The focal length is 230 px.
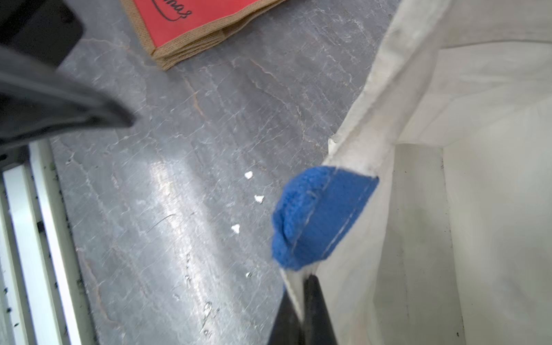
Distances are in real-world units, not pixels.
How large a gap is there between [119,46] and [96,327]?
315mm

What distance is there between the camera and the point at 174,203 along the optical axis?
0.954ft

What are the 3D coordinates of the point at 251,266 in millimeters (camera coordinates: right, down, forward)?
(-26, 99, 275)

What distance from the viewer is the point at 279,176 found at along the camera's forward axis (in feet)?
0.946

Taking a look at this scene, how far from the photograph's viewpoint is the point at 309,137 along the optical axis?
29.3 centimetres

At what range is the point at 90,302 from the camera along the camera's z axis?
0.280 m

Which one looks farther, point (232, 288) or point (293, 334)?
point (232, 288)

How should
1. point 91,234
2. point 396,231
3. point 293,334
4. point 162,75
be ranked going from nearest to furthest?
point 293,334 < point 396,231 < point 91,234 < point 162,75

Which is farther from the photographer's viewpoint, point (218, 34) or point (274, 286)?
point (218, 34)

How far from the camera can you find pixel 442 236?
0.870ft

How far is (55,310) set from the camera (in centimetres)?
28.2

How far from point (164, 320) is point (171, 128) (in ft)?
0.669

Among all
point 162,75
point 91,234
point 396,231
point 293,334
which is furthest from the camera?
point 162,75

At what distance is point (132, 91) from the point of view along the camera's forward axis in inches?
12.40

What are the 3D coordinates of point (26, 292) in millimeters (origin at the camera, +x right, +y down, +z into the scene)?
(-263, 119, 284)

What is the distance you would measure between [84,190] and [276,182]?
226 mm

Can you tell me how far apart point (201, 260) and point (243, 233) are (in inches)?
2.14

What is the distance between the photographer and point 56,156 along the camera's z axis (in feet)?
1.010

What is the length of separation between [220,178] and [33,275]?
0.712 feet

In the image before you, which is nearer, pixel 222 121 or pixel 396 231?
pixel 396 231

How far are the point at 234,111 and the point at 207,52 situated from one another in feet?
0.287

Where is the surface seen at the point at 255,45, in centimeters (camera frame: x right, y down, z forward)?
(-2.7, -16.3, 31.5)

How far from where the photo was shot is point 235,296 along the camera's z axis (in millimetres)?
272
